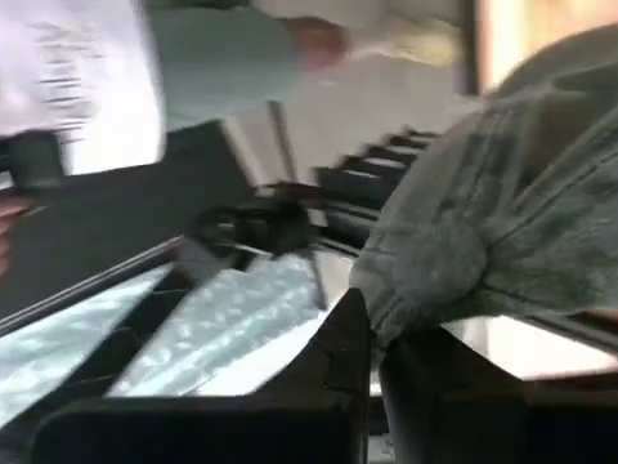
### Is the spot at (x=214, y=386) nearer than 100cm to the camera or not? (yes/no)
No

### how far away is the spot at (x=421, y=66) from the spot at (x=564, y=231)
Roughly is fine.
Looks like 129cm.

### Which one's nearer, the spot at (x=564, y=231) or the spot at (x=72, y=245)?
The spot at (x=564, y=231) is closest.

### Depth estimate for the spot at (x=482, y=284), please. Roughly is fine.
8cm or so.

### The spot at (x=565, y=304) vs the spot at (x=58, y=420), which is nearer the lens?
Closer: the spot at (x=58, y=420)

